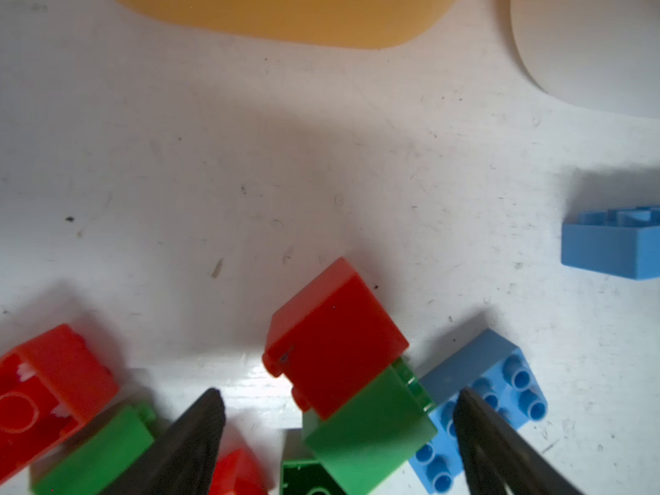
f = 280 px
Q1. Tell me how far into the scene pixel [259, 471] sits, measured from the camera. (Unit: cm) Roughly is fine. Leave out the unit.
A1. 13

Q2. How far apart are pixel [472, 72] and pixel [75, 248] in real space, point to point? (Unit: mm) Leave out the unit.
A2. 175

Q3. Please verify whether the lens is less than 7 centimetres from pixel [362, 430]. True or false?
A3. False.

